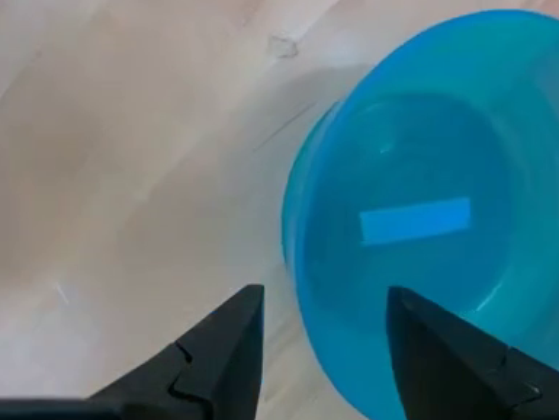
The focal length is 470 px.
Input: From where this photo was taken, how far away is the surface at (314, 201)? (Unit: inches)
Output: roughly 6.2in
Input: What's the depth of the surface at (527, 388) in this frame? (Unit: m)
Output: roughly 0.060m
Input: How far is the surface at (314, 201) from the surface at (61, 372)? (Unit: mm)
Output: roughly 96mm
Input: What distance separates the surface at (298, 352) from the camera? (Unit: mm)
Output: roughly 166mm
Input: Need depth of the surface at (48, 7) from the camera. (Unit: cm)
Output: roughly 13.1cm
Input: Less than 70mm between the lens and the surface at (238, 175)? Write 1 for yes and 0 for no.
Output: 0
